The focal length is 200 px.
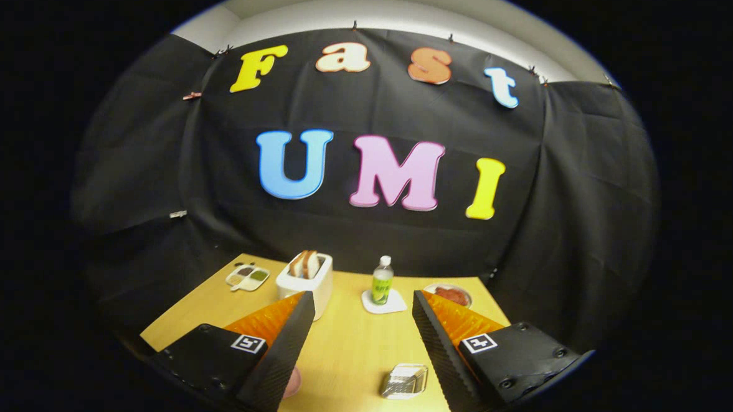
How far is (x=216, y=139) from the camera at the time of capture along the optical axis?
0.77 metres

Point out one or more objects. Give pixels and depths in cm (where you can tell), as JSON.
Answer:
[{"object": "yellow table", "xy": [350, 348], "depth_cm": 41.2}, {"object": "plate", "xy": [293, 381]}, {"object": "divided sauce dish", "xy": [248, 277], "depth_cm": 68.8}, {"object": "white toaster", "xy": [304, 284], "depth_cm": 48.6}, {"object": "small bottle", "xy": [382, 281], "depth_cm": 58.7}, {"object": "wire cutlery holder", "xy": [404, 381]}]

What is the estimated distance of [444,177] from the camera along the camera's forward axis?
0.80 metres

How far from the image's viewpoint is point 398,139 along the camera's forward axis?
0.76 m

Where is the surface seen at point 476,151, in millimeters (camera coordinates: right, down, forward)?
(473, -274, 762)

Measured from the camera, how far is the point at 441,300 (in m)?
0.12

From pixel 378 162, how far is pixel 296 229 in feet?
1.58

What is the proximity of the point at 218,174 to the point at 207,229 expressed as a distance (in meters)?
0.35

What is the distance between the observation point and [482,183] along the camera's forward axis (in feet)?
2.61

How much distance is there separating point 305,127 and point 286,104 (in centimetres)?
16.7

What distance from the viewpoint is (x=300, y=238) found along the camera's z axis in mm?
877

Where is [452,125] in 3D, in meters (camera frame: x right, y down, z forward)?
(0.356, -0.390, 0.739)

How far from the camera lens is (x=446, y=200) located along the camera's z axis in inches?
32.26

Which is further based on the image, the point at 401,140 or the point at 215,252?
the point at 215,252

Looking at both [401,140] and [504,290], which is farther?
[504,290]

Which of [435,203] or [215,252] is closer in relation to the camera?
[435,203]

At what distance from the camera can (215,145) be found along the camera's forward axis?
0.77 m

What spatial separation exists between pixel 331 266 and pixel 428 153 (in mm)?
613
